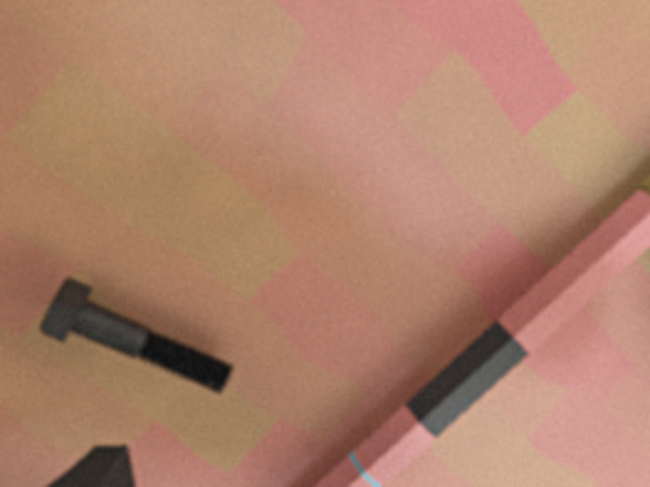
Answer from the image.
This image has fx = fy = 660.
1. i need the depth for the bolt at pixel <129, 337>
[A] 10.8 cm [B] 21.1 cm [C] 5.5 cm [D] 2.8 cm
[A] 10.8 cm
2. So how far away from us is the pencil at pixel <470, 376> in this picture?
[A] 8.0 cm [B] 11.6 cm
[B] 11.6 cm
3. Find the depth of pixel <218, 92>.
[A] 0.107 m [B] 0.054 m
[A] 0.107 m
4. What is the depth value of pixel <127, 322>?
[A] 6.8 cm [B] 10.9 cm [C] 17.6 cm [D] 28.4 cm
[B] 10.9 cm
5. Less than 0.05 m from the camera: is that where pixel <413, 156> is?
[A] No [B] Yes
[A] No
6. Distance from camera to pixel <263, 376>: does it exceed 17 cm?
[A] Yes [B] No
[B] No
